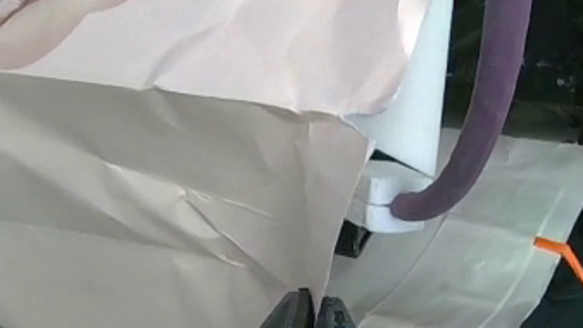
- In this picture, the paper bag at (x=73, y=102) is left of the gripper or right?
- left
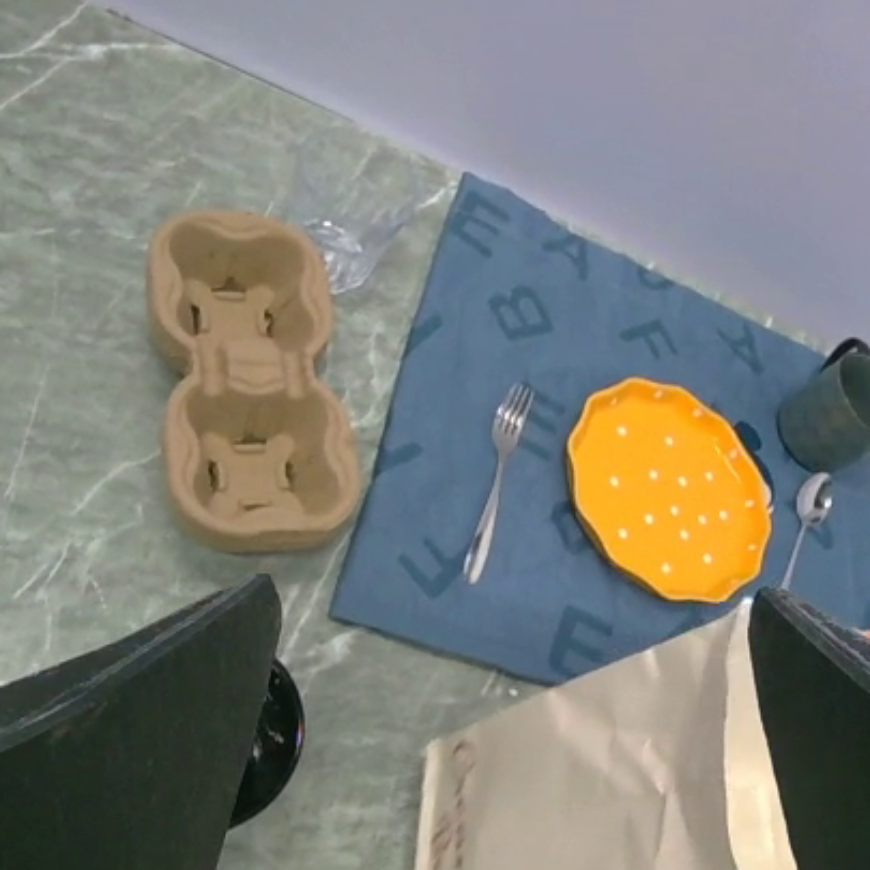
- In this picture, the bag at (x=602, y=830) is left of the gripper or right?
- right
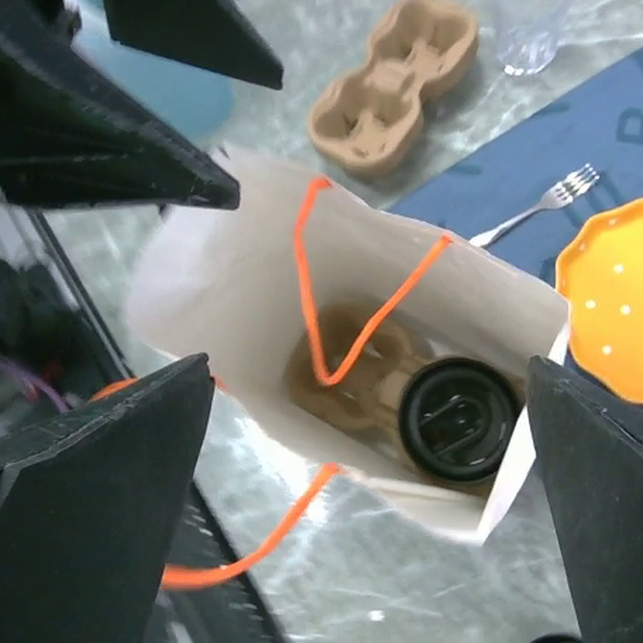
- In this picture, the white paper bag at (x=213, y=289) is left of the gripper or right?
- left
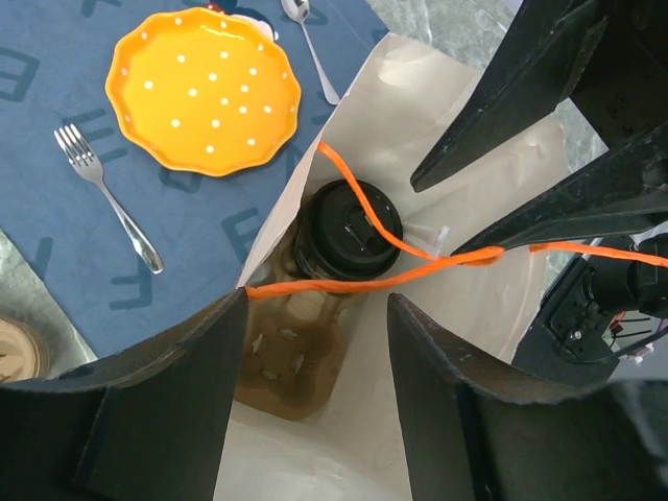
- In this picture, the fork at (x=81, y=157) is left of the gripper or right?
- left
